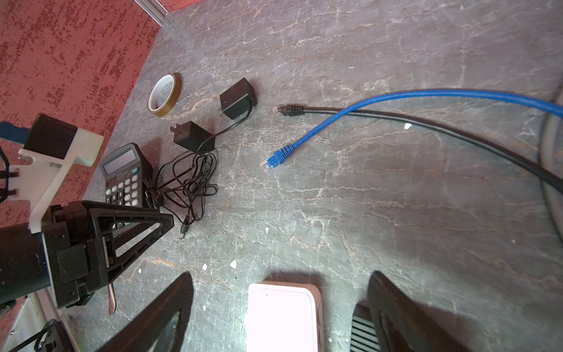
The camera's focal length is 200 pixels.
If I want a cropped picture showing the black power adapter at (238,99) without the calculator at (122,170), should I cut from the left or right side? Left.
If the black power adapter at (238,99) and the calculator at (122,170) were packed in a box in reverse order from how the photo shows them, which side would the black power adapter at (238,99) be on, right or left? Left.
